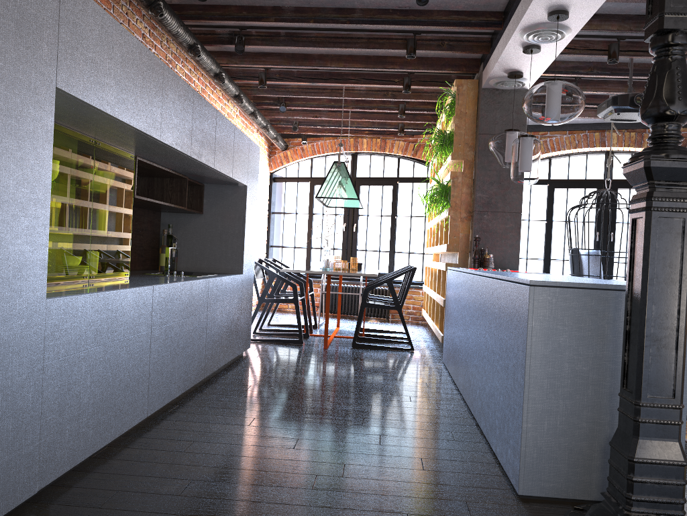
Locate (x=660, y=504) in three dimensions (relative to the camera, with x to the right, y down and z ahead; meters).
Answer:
(1.02, 0.78, 1.92)

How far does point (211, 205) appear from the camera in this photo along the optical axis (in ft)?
15.9

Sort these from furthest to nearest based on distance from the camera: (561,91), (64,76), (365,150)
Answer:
(365,150) > (561,91) > (64,76)

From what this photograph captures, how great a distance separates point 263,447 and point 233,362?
2.07m

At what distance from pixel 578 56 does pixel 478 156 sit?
1114 millimetres

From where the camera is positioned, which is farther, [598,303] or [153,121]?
[153,121]

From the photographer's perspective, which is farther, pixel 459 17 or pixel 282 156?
pixel 282 156

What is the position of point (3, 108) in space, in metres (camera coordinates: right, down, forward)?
(-1.00, -0.45, 1.74)

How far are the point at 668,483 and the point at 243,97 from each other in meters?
5.42

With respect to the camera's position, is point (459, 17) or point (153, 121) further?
point (459, 17)

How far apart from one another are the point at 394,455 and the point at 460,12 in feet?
10.6

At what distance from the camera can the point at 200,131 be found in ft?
11.7

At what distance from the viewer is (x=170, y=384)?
10.7ft

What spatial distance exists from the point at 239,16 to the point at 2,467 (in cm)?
362

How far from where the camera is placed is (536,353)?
2278 millimetres

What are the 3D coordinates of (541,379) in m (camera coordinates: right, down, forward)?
(0.76, 0.45, 2.28)

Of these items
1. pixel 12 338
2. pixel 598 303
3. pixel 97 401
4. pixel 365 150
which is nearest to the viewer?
pixel 12 338

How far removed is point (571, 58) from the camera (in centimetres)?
525

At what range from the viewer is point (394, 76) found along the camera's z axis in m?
5.93

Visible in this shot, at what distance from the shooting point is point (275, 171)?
30.4 feet

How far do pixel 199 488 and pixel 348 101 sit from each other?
5.52 metres

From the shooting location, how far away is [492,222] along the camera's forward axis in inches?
204

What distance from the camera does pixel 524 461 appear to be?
228 cm
